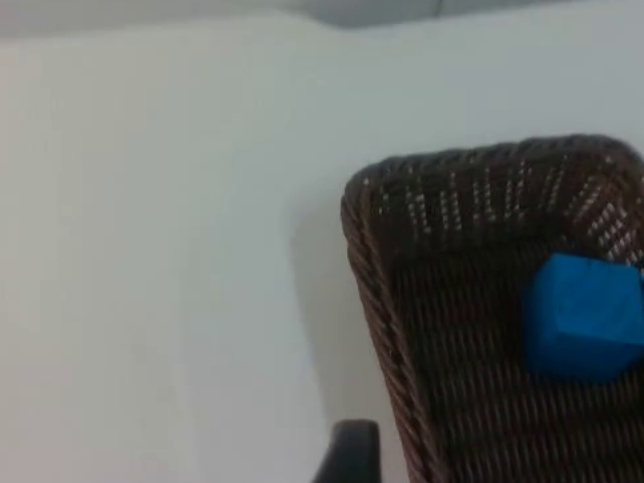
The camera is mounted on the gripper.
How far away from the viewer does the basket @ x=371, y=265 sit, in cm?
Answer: It's about 43.3 cm away.
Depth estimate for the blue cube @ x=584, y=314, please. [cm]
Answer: The camera is 42.8 cm from the blue cube @ x=584, y=314.
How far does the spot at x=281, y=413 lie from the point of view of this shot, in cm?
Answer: That's 45.7 cm.
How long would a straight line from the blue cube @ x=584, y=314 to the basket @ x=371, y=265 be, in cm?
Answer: roughly 11.5 cm
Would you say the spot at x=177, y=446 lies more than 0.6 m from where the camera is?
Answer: No
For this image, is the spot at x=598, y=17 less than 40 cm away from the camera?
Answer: No
